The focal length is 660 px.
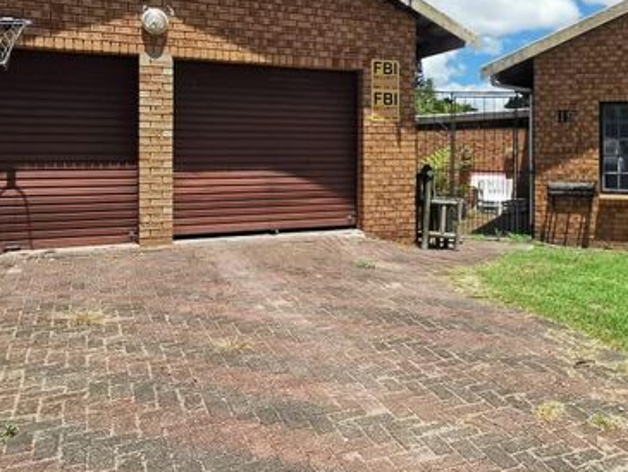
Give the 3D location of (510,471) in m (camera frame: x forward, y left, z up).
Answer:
(3.42, -1.02, -1.19)

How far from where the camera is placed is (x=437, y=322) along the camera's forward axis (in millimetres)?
6102

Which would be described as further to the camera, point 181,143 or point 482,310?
point 181,143

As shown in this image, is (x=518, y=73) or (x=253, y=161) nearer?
(x=253, y=161)

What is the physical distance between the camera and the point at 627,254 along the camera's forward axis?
10555 millimetres

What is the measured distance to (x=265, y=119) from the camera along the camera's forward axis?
33.5ft

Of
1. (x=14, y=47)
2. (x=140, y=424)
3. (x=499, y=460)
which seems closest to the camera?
(x=499, y=460)

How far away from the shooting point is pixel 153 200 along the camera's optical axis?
9.69 m

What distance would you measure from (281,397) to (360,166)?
6475 millimetres

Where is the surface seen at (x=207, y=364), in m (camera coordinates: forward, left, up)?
(5.10, 0.70, -0.88)

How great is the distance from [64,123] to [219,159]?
79.8 inches

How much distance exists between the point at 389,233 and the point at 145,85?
425cm

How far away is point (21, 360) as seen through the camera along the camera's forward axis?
530 cm

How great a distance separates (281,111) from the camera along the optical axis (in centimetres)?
1025

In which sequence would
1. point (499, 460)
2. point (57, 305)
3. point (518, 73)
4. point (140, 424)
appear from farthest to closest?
1. point (518, 73)
2. point (57, 305)
3. point (140, 424)
4. point (499, 460)

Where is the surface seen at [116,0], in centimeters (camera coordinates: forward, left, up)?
(911, 256, 317)

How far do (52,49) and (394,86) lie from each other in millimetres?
4780

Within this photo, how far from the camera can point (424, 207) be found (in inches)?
421

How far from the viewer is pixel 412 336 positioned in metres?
5.69

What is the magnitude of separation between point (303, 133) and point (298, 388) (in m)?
6.35

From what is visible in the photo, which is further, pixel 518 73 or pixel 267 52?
pixel 518 73

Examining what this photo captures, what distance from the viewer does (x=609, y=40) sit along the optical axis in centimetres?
1084

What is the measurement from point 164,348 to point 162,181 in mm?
4596
